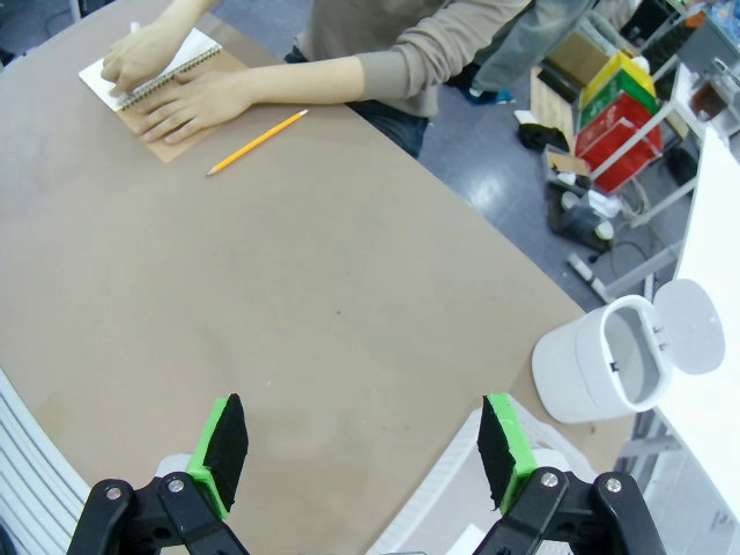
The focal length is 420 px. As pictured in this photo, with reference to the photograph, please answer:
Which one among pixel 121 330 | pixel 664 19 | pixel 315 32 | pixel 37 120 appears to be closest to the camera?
pixel 121 330

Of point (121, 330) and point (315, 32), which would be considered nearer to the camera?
point (121, 330)

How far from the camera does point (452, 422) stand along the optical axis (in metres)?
0.471

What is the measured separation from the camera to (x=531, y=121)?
200.8 centimetres

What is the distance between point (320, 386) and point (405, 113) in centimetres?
62.4

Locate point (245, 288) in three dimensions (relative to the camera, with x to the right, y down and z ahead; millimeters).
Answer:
(-143, 2, 467)

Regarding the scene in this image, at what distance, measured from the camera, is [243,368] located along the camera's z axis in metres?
0.435

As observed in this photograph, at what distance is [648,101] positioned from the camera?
1838 mm

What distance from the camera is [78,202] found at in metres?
0.444

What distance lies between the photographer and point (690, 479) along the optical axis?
1.203 m

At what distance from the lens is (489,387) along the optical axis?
0.498 m

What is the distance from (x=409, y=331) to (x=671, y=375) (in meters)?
0.340

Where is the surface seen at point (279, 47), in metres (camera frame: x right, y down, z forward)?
(-0.444, -1.153, 1.775)

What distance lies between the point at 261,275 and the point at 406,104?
520 millimetres

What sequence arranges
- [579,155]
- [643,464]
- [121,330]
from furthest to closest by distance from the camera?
[579,155] → [643,464] → [121,330]

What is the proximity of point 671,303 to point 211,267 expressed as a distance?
549 mm

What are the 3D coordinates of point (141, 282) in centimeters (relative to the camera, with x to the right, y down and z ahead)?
(-26.4, -0.5, 43.6)

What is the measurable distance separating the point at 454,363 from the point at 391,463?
142 mm

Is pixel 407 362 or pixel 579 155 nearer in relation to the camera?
pixel 407 362

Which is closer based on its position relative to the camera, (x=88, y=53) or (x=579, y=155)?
(x=88, y=53)

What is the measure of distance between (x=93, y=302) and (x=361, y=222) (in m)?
0.346

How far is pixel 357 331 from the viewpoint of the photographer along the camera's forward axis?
48.3 centimetres

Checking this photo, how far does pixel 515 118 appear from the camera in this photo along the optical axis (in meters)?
2.023
